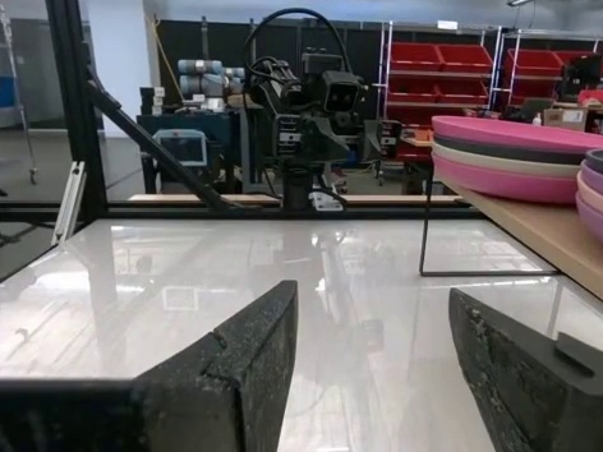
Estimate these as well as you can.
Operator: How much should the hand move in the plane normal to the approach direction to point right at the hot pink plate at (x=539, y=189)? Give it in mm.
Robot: You'd move 150 mm right and 30 mm down.
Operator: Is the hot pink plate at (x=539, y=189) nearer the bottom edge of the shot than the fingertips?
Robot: No.
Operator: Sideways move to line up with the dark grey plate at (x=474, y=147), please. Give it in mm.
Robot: Close to 106 mm right.
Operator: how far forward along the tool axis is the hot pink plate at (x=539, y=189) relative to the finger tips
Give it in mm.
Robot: About 208 mm.
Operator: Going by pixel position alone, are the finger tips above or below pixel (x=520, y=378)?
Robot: The finger tips appear above pixel (x=520, y=378) in the photo.
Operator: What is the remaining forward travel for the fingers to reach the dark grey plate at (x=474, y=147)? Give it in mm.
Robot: 236 mm along the approach axis.
